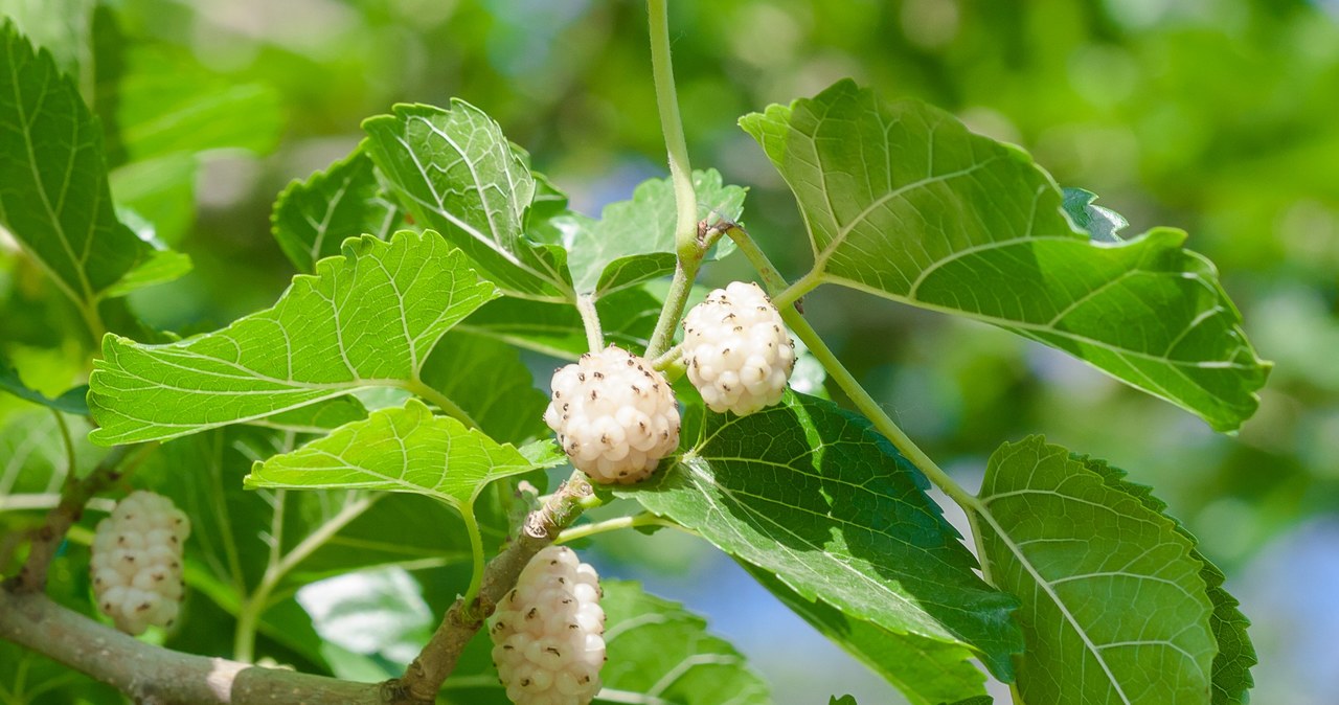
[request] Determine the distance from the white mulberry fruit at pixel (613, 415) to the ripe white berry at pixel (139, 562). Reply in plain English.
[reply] The straight-line distance between the white mulberry fruit at pixel (613, 415) and the ripe white berry at pixel (139, 562) is 10.0 centimetres.
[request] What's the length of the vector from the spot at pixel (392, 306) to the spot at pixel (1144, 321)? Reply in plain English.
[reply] Straight-line distance, the spot at pixel (392, 306) to the spot at pixel (1144, 321): 9.1 centimetres.
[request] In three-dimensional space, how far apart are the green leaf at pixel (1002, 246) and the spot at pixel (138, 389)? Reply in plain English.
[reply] The distance of the green leaf at pixel (1002, 246) from the spot at pixel (138, 389) is about 10.8 centimetres.
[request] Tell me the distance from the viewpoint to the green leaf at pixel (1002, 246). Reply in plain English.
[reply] From where the picture was taken, the green leaf at pixel (1002, 246) is about 22.5 centimetres away.
